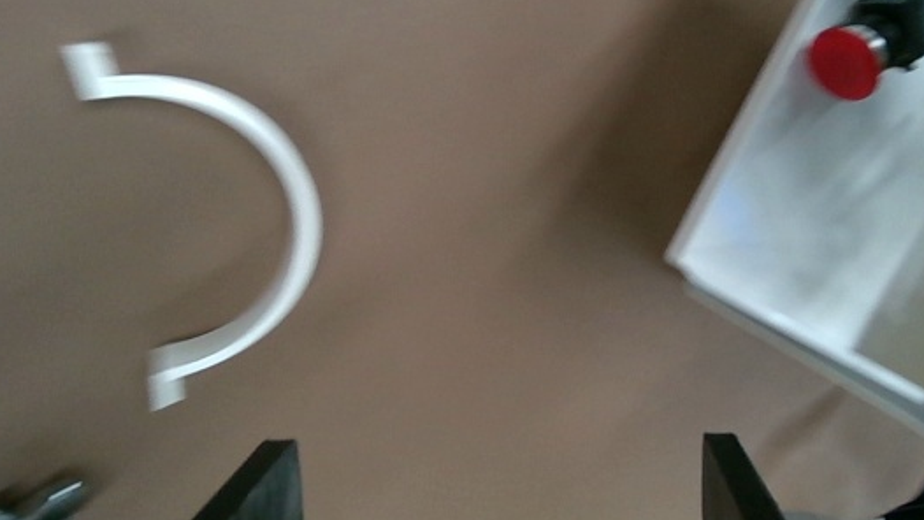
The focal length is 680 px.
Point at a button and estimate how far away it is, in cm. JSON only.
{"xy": [847, 60], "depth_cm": 36.2}
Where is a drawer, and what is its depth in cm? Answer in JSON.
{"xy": [824, 259], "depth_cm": 43.9}
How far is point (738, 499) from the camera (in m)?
0.120
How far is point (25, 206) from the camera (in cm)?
33.1
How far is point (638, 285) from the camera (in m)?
0.520
